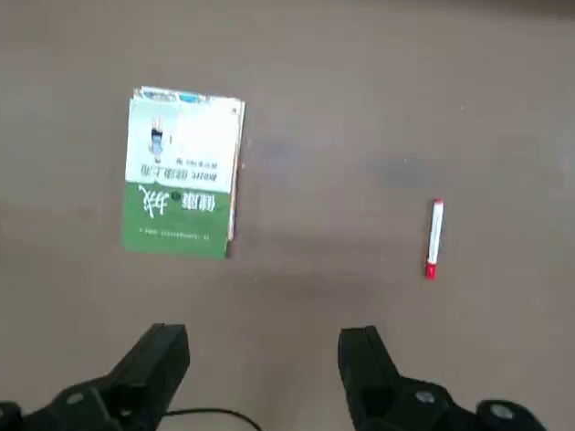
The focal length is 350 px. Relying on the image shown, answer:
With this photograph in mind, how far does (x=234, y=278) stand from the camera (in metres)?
0.634

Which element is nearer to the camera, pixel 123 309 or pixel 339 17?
pixel 339 17

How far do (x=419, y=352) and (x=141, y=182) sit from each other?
1.909 feet

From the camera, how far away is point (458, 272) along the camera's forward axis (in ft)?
2.077

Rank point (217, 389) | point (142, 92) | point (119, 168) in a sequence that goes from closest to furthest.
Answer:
point (142, 92) → point (119, 168) → point (217, 389)

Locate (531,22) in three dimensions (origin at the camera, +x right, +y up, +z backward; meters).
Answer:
(0.400, 0.317, -0.579)

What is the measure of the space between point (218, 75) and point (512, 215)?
1.857 feet

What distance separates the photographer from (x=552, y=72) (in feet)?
1.933

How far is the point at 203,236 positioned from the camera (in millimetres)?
597

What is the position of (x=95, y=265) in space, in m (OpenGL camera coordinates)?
(-0.346, -0.090, -0.631)

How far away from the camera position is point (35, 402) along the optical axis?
665 millimetres

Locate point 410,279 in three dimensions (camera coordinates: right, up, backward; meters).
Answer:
(0.222, -0.117, -0.635)

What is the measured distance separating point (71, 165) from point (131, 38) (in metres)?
0.238

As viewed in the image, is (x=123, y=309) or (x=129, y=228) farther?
(x=123, y=309)

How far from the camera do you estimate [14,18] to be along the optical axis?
58.0 centimetres

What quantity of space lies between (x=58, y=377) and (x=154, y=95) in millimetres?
553

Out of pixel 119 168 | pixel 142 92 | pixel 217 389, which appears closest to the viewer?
pixel 142 92

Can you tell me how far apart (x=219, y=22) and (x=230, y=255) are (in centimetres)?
39.0

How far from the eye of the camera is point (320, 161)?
60.8 cm

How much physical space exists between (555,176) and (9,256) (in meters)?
0.980

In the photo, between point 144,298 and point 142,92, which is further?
point 144,298

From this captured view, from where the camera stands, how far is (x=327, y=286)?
636mm

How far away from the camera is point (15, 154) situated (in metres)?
0.608
